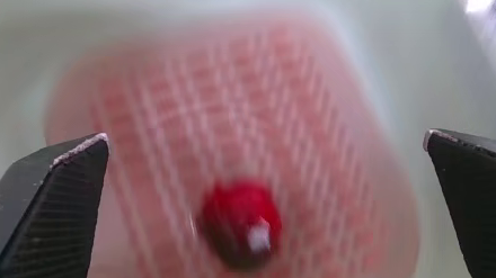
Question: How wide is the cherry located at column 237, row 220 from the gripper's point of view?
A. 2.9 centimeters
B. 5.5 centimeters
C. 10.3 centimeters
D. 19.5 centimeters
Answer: A.

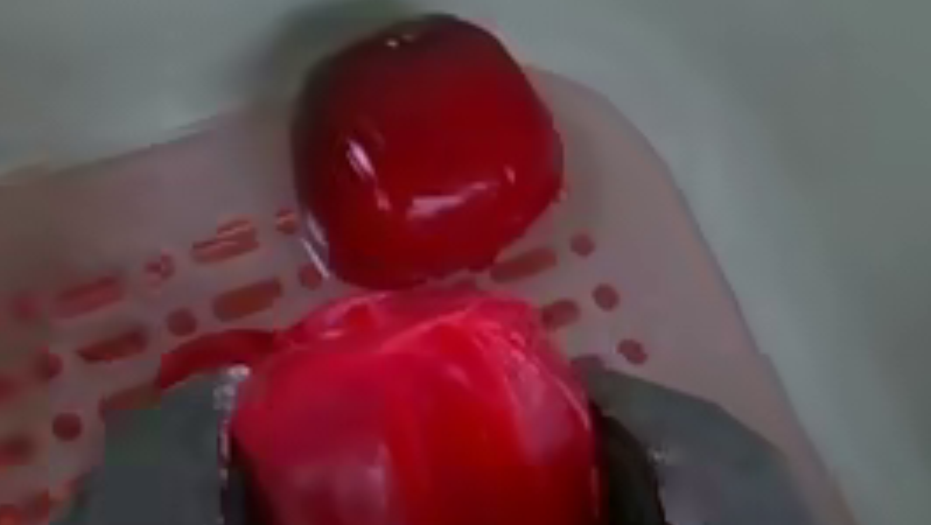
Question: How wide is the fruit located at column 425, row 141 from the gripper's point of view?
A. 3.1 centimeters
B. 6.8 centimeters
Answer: A.

